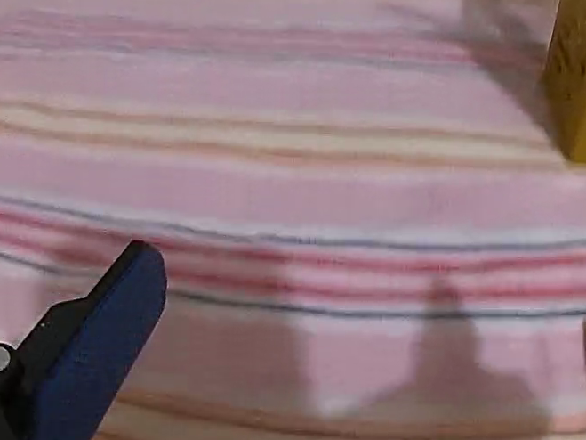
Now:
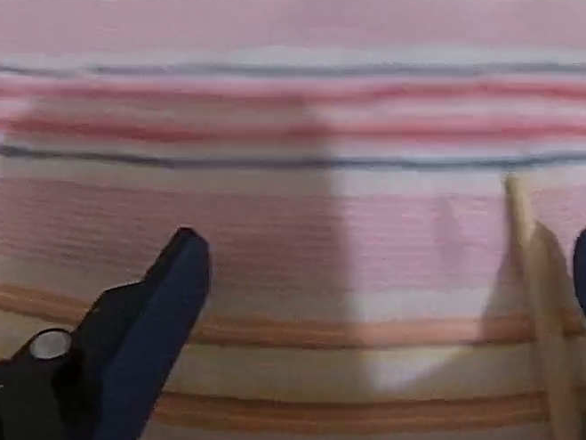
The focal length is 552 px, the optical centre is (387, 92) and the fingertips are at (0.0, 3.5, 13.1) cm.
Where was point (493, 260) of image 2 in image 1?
[571, 376]
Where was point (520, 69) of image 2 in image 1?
out of view
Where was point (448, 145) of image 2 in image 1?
[543, 300]
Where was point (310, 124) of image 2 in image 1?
[442, 286]
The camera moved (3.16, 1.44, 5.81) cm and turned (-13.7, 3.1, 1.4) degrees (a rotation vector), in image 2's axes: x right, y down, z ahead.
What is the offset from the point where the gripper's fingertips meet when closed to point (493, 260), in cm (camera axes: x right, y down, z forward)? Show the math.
Same point in image 1: (571, 376)
Lens distortion: too large to triangulate
Depth ≈ 12.4 cm
Right of the camera ≈ 2.5 cm
Down from the camera ≈ 3.9 cm
From the fingertips = (right, down, depth) - fingertips = (2.5, 3.9, 12.4) - (0.0, 3.5, 13.1) = (2.5, 0.4, -0.7) cm
Between the fingers? maybe
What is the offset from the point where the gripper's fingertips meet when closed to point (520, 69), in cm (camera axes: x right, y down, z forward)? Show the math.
Same point in image 1: out of view, so can't triangulate
Depth ≈ 15.9 cm
Right of the camera = (x - centre x) · depth / focal length = (520 - 387) · 15.9 / 552 = 3.8 cm
Down from the camera = (y - centre y) · depth / focal length = (69 - 92) · 15.9 / 552 = -0.7 cm
From the fingertips = (right, down, depth) - fingertips = (3.8, -0.7, 15.9) - (0.0, 3.5, 13.1) = (3.8, -4.2, 2.8) cm
Between the fingers? no
